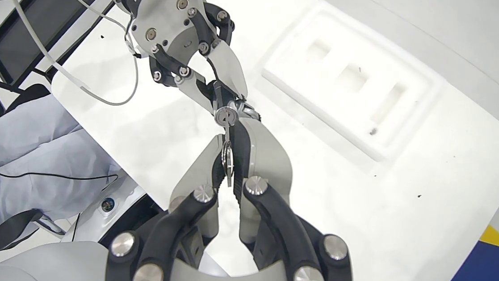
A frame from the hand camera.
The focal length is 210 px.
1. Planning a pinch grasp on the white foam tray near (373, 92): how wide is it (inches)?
8.8
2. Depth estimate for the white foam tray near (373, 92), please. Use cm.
42.2
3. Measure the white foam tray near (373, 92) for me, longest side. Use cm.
32.6
